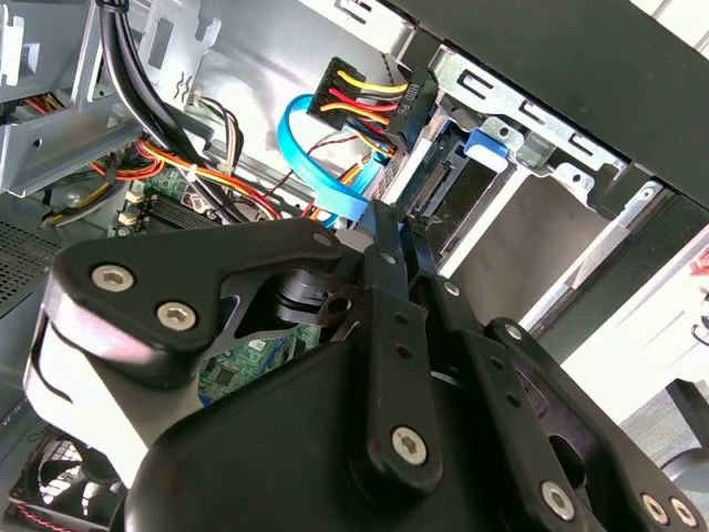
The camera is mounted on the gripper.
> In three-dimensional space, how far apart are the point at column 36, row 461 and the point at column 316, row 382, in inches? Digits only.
14.3
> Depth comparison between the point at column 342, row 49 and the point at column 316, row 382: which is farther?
point at column 342, row 49
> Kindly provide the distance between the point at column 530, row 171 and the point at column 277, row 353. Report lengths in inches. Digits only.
11.2
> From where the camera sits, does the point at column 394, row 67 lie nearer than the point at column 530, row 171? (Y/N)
N
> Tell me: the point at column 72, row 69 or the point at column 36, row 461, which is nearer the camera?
point at column 72, row 69
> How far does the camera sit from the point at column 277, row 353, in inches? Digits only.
15.4
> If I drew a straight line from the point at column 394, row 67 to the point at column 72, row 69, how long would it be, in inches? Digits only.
8.2
